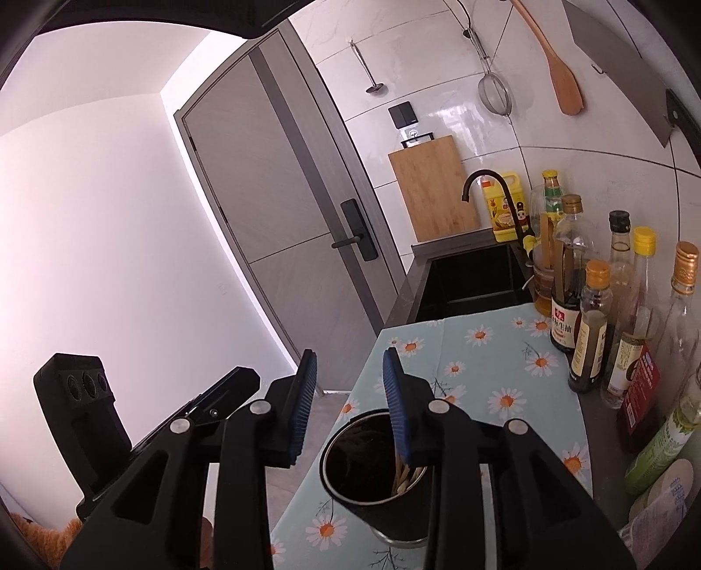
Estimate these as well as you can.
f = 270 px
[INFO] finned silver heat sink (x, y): No finned silver heat sink visible
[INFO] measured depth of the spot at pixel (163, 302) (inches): 44.3
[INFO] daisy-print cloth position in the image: (495, 364)
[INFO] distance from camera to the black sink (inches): 36.8
